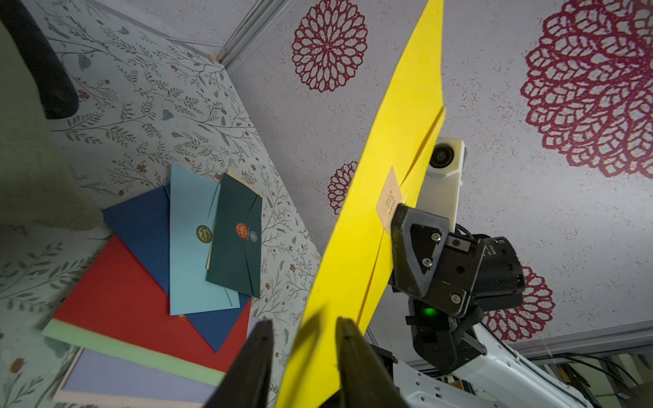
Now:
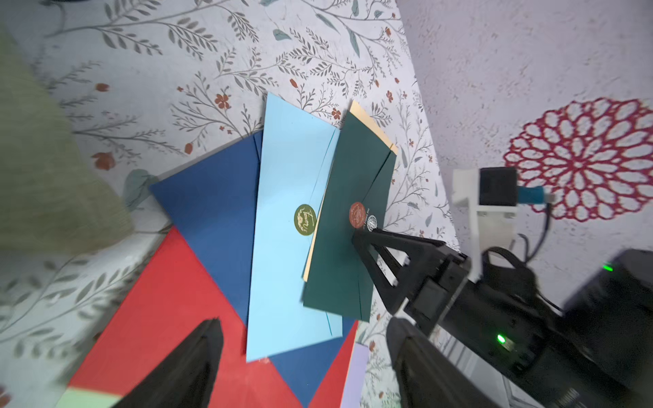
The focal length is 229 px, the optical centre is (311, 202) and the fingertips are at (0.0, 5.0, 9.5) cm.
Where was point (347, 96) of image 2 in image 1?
[224, 167]
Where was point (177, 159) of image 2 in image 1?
[114, 198]
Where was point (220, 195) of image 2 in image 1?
[144, 218]
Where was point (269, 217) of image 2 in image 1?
[179, 232]
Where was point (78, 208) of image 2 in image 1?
[86, 203]
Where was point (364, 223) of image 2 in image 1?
[248, 236]
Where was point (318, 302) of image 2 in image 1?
[218, 281]
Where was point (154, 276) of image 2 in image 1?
[102, 264]
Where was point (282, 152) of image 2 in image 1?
[184, 195]
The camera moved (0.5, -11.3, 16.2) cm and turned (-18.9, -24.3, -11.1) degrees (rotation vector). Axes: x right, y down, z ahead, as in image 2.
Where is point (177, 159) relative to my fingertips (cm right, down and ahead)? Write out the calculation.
Match in image 1: (114, 198)
Lens distortion: small
Without the rotation = (114, 198) rotated by (18.9, 24.3, 11.1) degrees = (246, 103)
Shift in x = 246 − 177 = 69 px
Pixels from centre = 246 − 311 = -65 px
Depth = (focal length × move right − pixels from centre × move ahead) / shift = (229 × 0.5 − (-65) × 16.2) / 69 = (114.5 − (-1053)) / 69 = 1167.5 / 69 = 16.9 cm
Right of the camera ≈ -9.9 cm
Down from the camera ≈ -3.0 cm
Offset = (right, down, depth) − fingertips = (-9.9, -3.0, 16.9) − (0.0, 5.0, 9.5) = (-9.9, -8.0, 7.4) cm
Would closing now pinch that exact spot? no
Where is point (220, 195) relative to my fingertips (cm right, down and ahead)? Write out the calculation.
Match in image 1: (144, 218)
Lens distortion: small
Without the rotation = (144, 218) rotated by (18.9, 24.3, 11.1) degrees = (266, 124)
Shift in y = 124 − 195 = -71 px
Pixels from centre = 124 − 202 = -78 px
Depth = (focal length × move down − pixels from centre × move ahead) / shift = (229 × (-11.3) − (-78) × 16.2) / (-71) = (-2587.7 − (-1263.6)) / (-71) = -1324.1 / (-71) = 18.6 cm
Right of the camera = (x − centre x) × depth / focal length = (220 − 311) × 18.6 / 229 = -7.4 cm
Down from the camera = (y − centre y) × depth / focal length = (195 − 202) × 18.6 / 229 = -0.6 cm
Offset = (right, down, depth) − fingertips = (-7.4, -0.6, 18.6) − (0.0, 5.0, 9.5) = (-7.4, -5.6, 9.1) cm
Would closing now pinch that exact spot? no
